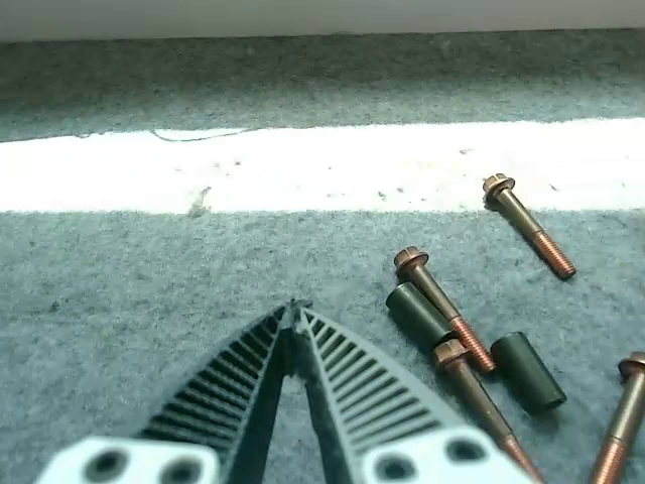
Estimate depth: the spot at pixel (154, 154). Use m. 0.323
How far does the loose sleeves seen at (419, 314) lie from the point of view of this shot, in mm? 222
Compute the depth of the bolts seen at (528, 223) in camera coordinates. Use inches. 10.4
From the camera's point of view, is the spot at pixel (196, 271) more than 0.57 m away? No.
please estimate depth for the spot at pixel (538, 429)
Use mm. 201
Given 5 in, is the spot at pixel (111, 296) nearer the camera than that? No.
